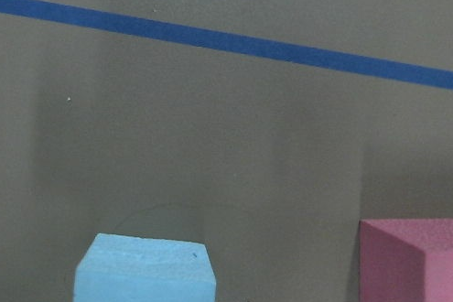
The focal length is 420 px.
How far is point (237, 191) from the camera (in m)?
0.23
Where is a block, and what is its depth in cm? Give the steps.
Position in the image: (144, 290)
Opposite edges: (74, 286), (214, 298)
Span in pixels = √((214 − 74)² + (298 − 286)²) = 141 px
Physical span ≈ 5.7 cm
Depth = focal length × physical span / span in pixels = 420 × 5.7 / 141 = 17.0 cm
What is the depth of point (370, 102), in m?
0.23
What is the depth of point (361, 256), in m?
0.23
